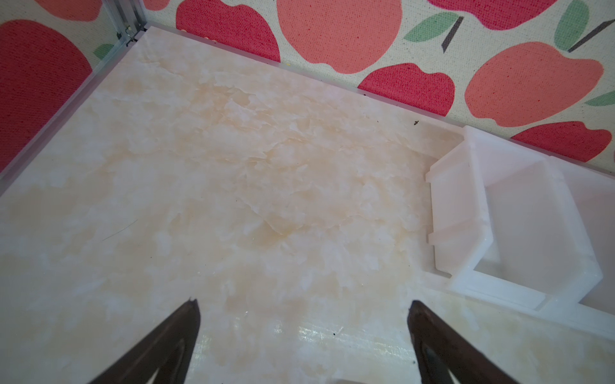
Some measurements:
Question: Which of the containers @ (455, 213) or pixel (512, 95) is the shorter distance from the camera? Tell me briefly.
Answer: Between the containers @ (455, 213) and pixel (512, 95), the lens is nearest to the containers @ (455, 213).

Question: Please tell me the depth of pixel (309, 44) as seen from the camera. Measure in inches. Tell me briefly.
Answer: Pixel (309, 44) sits 14.4 inches from the camera.

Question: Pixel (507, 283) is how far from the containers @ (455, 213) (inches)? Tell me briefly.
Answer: Pixel (507, 283) lies at a distance from the containers @ (455, 213) of about 3.1 inches.

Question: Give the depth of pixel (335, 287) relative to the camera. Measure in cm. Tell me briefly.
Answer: Pixel (335, 287) lies at roughly 23.4 centimeters from the camera.

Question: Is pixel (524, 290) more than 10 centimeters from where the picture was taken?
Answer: yep

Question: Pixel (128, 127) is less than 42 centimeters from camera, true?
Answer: yep

